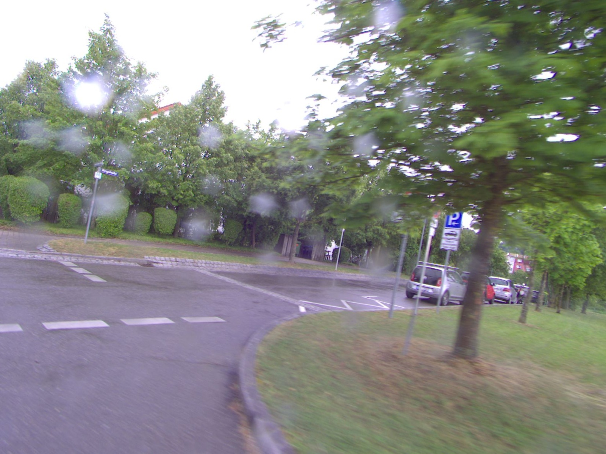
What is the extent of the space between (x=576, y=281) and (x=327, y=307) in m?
20.2

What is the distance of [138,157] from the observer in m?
18.4

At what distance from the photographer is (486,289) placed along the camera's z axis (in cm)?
540

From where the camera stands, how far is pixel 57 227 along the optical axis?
57.3ft

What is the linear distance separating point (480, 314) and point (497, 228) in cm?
121

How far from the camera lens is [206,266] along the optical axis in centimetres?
1396

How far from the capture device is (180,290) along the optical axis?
28.5 ft

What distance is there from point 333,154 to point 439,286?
11765mm

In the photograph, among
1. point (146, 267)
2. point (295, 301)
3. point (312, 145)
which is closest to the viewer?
point (312, 145)

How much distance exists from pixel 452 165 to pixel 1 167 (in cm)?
2494

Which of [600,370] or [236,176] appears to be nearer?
[600,370]

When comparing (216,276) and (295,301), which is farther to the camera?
(216,276)

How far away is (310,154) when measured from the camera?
17.6ft

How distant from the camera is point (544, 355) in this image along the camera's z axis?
746 cm

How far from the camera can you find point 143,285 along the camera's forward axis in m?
8.53

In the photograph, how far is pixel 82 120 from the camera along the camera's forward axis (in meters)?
17.0

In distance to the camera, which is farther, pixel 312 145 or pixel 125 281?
pixel 125 281

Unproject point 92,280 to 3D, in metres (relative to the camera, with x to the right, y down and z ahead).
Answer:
(-4.70, 1.14, 8.07)

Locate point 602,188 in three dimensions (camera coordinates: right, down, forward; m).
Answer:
(2.80, -0.34, 3.67)

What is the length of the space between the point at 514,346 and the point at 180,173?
17085 millimetres

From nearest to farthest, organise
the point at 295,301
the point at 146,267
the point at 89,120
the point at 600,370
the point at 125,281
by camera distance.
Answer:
the point at 600,370
the point at 125,281
the point at 295,301
the point at 146,267
the point at 89,120

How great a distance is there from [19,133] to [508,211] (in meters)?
25.4

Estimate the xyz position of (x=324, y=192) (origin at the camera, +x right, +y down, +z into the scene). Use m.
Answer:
(0.43, -0.68, 7.68)
